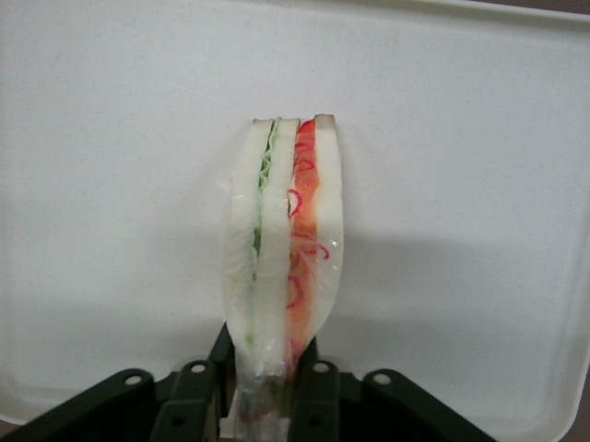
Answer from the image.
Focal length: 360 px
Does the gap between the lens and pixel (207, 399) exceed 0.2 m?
no
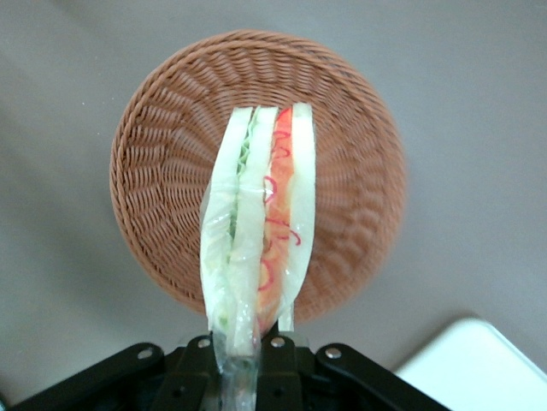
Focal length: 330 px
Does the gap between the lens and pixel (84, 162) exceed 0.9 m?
no
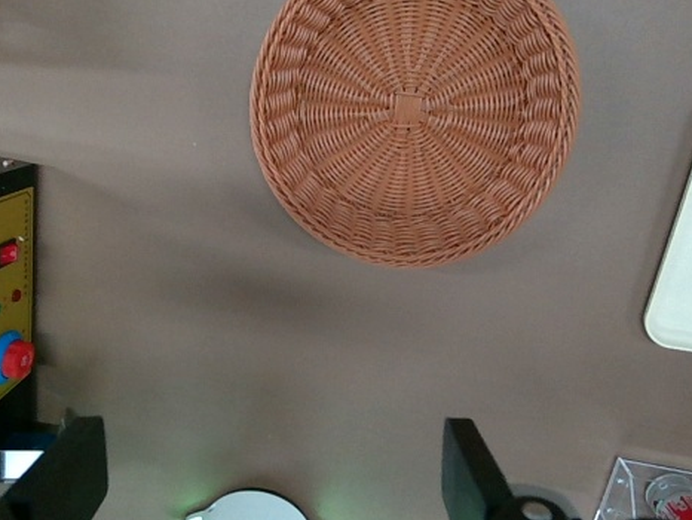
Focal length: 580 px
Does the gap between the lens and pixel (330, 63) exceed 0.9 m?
no
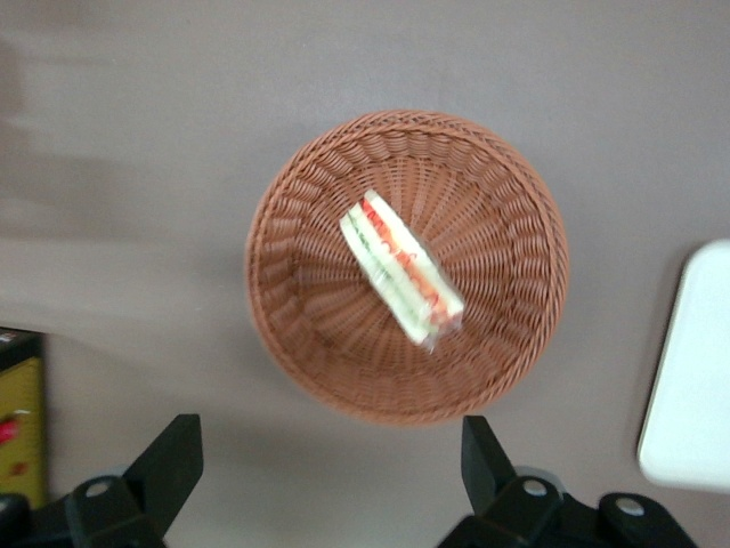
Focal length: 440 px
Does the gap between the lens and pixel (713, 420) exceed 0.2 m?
yes
